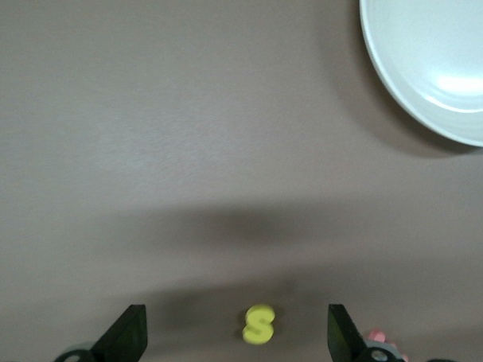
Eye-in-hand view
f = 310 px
range to the cream-white plate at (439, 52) from gripper tips: 0.235 meters
